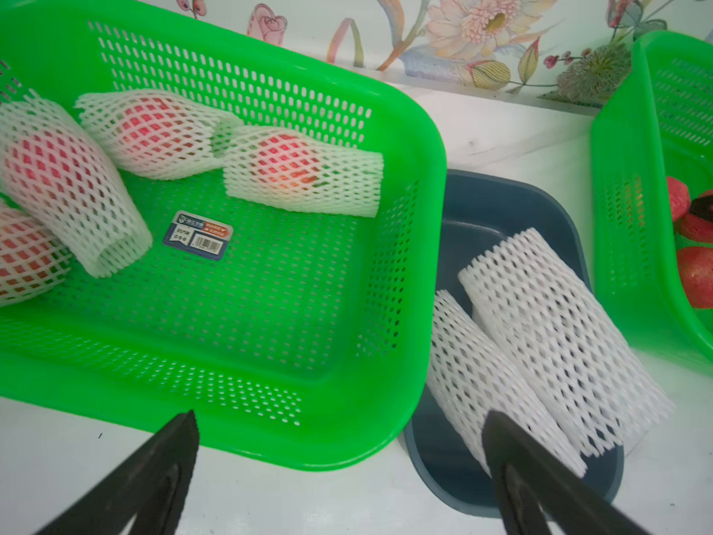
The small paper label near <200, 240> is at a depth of 0.265 m.
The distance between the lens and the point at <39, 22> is 0.217 m.
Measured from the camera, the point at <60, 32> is 0.226 m away.
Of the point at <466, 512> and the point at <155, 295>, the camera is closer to the point at <466, 512>.
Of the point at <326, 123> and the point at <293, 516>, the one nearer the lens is the point at <293, 516>.
